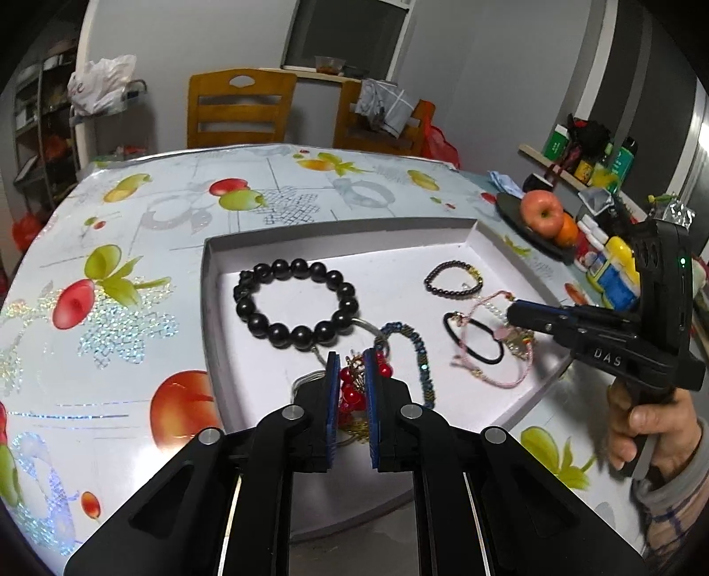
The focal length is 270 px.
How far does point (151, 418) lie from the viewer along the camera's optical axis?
11.1 cm

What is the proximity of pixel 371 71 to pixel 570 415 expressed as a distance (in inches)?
56.25

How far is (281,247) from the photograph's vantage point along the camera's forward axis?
0.21 metres

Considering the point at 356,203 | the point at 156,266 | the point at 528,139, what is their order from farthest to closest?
the point at 528,139, the point at 356,203, the point at 156,266

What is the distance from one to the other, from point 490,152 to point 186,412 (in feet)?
4.38

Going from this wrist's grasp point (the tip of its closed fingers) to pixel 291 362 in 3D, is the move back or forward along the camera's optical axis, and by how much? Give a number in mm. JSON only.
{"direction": "forward", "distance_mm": 31}

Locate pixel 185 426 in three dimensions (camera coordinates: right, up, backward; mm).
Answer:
(-94, -74, -117)

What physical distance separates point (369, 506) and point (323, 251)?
192mm

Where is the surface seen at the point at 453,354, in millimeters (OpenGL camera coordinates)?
(76, -47, -195)

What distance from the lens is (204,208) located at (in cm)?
25.7

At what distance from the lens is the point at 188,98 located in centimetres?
67.1

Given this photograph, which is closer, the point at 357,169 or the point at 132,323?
the point at 132,323

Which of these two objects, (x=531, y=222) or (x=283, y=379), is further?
(x=531, y=222)

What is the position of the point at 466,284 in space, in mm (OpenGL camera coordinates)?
(112, 8, -259)

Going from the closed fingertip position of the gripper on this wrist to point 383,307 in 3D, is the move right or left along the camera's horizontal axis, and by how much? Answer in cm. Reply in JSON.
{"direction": "right", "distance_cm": 2.2}

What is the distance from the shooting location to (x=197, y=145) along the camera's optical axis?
819 millimetres

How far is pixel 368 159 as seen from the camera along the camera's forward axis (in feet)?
1.55

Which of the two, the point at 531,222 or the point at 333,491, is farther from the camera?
the point at 531,222

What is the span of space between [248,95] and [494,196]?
3.118 ft

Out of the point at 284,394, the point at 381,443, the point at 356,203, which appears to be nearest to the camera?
the point at 381,443

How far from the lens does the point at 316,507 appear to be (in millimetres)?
104

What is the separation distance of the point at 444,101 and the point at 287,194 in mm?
1323

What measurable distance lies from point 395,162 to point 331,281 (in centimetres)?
40.2

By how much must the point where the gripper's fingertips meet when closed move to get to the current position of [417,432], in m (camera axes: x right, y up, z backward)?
(0.018, -0.006, 0.060)

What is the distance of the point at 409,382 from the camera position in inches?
6.71

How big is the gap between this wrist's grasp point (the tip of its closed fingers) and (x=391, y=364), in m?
0.06

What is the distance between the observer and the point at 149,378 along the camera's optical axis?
12.7cm
